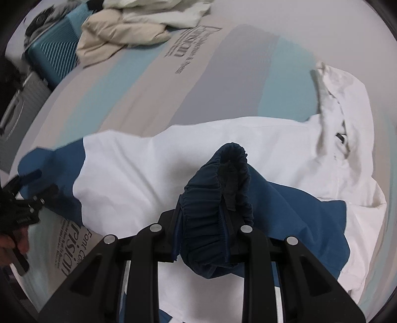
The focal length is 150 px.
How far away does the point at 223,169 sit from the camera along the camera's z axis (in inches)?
4.62

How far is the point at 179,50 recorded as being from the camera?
32.2 cm

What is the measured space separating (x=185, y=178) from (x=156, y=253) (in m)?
0.138

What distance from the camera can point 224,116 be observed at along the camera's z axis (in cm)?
26.4

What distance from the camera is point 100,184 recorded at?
0.189 m

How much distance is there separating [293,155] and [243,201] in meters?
0.176

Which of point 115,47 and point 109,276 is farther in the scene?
point 115,47

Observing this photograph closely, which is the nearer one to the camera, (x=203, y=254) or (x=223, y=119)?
(x=203, y=254)

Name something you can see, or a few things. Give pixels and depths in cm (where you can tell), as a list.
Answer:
- white hooded jacket (223, 154): 11.0 cm
- hood (347, 99)

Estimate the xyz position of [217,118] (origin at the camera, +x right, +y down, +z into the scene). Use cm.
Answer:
(2.6, -7.8, 26.2)

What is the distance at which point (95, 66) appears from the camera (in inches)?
13.35

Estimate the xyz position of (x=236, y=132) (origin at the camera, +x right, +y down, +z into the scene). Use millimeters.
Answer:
(53, -48, 230)

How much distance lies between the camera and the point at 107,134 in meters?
0.210

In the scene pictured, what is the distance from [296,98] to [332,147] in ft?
0.472

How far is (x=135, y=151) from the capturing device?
0.214 m

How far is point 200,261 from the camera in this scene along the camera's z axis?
0.306ft

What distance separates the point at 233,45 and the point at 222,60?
86mm

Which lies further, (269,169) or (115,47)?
(115,47)
